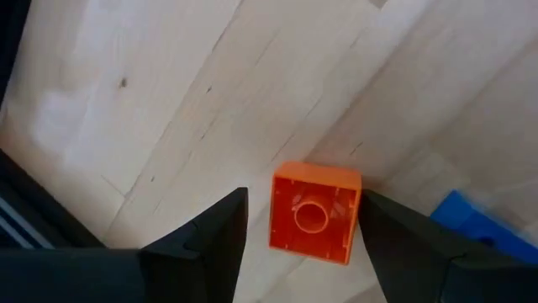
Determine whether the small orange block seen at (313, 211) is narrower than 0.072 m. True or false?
true
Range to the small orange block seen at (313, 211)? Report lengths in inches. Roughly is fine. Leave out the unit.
4
